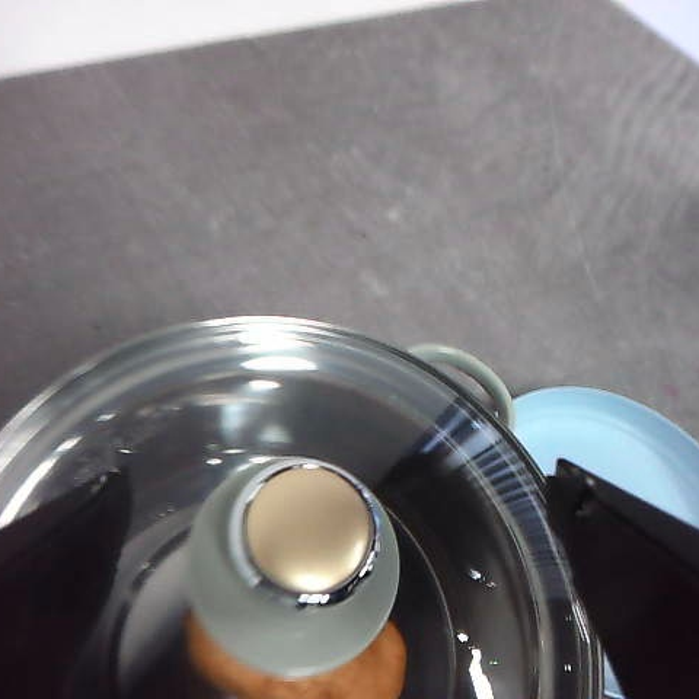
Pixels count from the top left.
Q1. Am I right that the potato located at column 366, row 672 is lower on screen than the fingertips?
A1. Yes.

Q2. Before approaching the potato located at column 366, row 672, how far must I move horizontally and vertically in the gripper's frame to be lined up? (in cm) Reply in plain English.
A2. The alignment correction needed for the potato located at column 366, row 672 in the gripper frame is 1.0 cm right and 13.9 cm down.

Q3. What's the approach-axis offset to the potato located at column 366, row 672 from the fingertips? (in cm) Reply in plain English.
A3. The forward distance from the fingertips along the tool axis to the potato located at column 366, row 672 is 8.6 cm.

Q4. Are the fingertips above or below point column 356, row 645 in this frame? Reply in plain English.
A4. The fingertips appear above point column 356, row 645 in the frame.

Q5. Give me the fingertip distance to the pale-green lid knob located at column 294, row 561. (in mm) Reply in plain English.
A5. Measured at the fingertips, my distance to the pale-green lid knob located at column 294, row 561 is 73 mm.

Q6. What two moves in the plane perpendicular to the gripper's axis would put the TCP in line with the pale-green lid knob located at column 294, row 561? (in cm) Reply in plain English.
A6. Aligning the claw with the pale-green lid knob located at column 294, row 561 in the gripper's own frame takes 1.4 cm left and 5.5 cm down.

